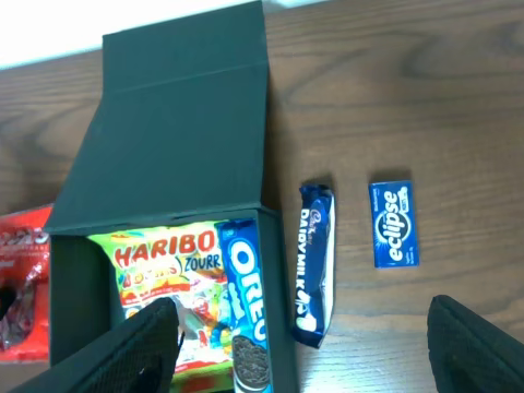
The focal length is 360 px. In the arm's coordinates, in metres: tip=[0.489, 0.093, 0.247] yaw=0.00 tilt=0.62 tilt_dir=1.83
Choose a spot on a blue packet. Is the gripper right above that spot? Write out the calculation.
Blue packet: pixel (314, 245)
Where the gripper would land: (344, 275)
Gap right in the image ≈ -0.026 m
Gap up in the image ≈ 0.028 m
Image right, in the arm's axes = (cos(yaw), sin(yaw)) = (cos(0.00), sin(0.00)) = (1.000, 0.000)
Image up, in the arm's axes = (-sin(yaw), cos(yaw)) = (0.000, 1.000)
Move = gap right * image right + gap up * image up = -0.026 * (1.000, 0.000) + 0.028 * (0.000, 1.000) = (-0.026, 0.028) m
Target = tip + move = (0.489, 0.093) + (-0.026, 0.028) = (0.463, 0.121) m
Length of the move = sqrt((-0.026)^2 + 0.028^2) = 0.038 m
Lined up (within 0.02 m)? 0.038 >= 0.02, so no
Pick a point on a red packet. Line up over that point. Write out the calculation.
Red packet: pixel (13, 235)
Where the gripper would land: (344, 275)
Gap right in the image ≈ -0.344 m
Gap up in the image ≈ 0.035 m
Image right, in the arm's axes = (cos(yaw), sin(yaw)) = (cos(0.00), sin(0.00)) = (1.000, 0.000)
Image up, in the arm's axes = (-sin(yaw), cos(yaw)) = (0.000, 1.000)
Move = gap right * image right + gap up * image up = -0.344 * (1.000, 0.000) + 0.035 * (0.000, 1.000) = (-0.344, 0.035) m
Target = tip + move = (0.489, 0.093) + (-0.344, 0.035) = (0.145, 0.128) m
Length of the move = sqrt((-0.344)^2 + 0.035^2) = 0.346 m
Lined up to begin with (within 0.02 m)? 0.346 >= 0.02, so no
